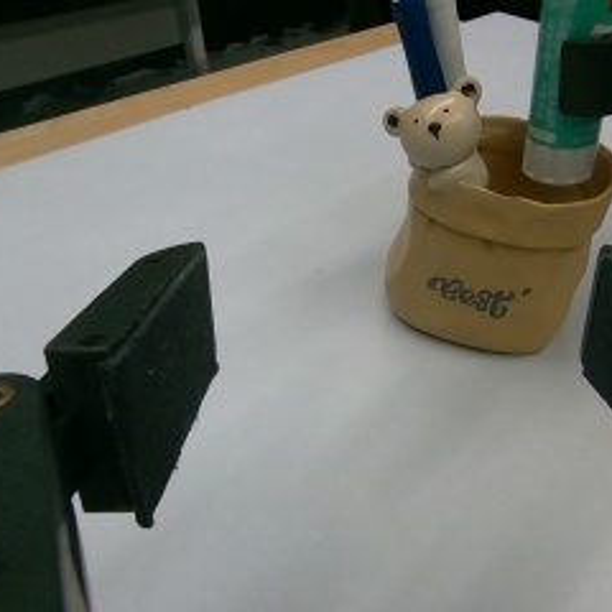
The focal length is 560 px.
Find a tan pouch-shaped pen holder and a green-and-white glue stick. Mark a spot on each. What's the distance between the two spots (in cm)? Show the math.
Tan pouch-shaped pen holder: pixel (488, 251), depth ≈ 20.4 cm
Green-and-white glue stick: pixel (564, 136), depth ≈ 18.6 cm
Offset across the image ≈ 4.3 cm
Depth offset = 20.4 - 18.6 = 1.8 cm
Distance = sqrt(offset across the image^2 + depth offset^2) = sqrt(4.3^2 + 1.8^2) = 4.7 cm
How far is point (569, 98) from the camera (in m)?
0.172
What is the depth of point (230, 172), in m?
0.351
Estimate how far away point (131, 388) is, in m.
0.074
